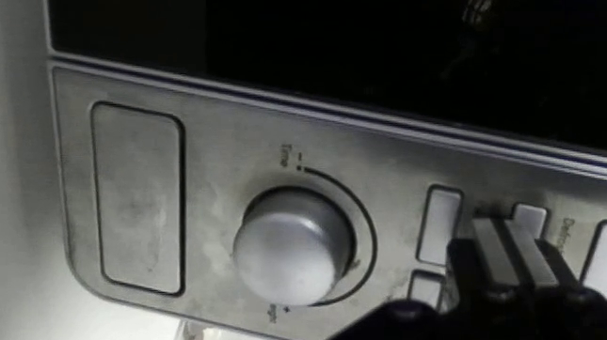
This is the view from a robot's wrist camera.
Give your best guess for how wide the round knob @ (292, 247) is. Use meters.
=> I'd say 0.031 m.
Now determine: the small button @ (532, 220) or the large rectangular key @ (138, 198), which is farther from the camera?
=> The large rectangular key sits farther back.
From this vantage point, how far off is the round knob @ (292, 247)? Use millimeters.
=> Depth: 187 mm.
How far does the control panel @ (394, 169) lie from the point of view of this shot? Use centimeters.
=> Roughly 18.2 cm.
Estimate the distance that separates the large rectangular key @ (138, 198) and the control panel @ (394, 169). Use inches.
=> Roughly 3.2 in in a straight line.
